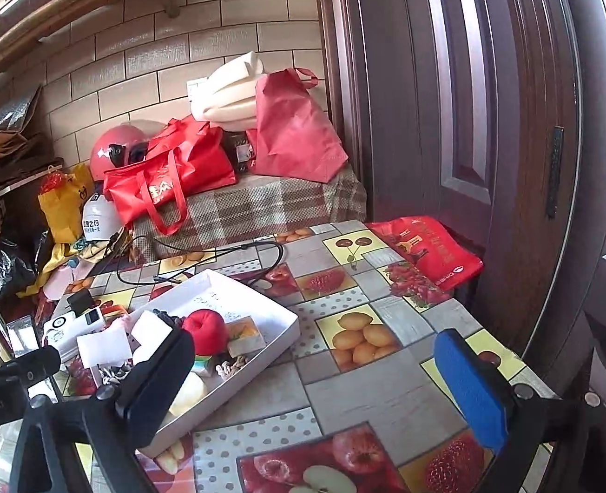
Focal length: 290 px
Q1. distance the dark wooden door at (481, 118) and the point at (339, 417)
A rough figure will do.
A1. 71 centimetres

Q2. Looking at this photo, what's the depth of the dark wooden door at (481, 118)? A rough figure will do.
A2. 56 centimetres

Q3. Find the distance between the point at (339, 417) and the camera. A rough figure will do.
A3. 30 centimetres

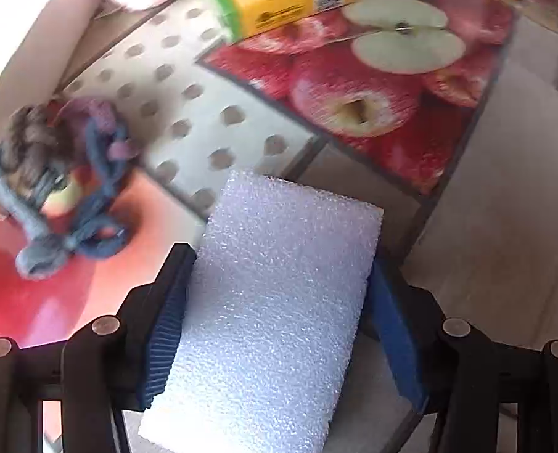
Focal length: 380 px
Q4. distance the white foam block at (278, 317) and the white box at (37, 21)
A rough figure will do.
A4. 16 centimetres

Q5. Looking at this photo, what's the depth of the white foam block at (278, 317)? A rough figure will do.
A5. 10 centimetres

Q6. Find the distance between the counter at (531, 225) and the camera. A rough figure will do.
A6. 13 centimetres

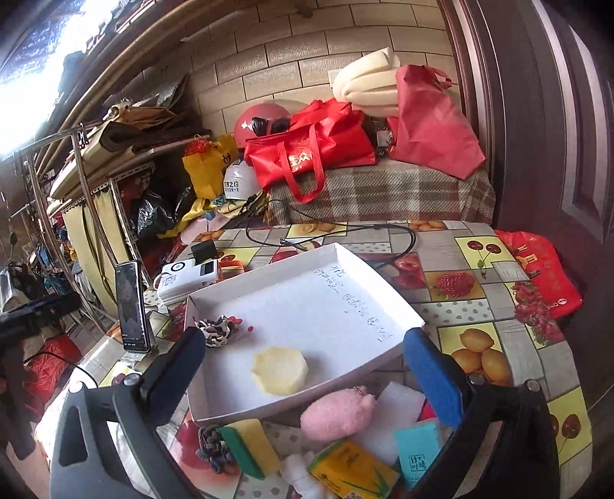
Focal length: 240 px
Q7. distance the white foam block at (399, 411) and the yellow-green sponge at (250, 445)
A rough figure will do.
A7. 15 centimetres

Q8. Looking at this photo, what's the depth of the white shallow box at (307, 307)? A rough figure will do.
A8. 38 centimetres

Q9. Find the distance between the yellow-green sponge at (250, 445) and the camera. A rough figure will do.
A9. 16 centimetres

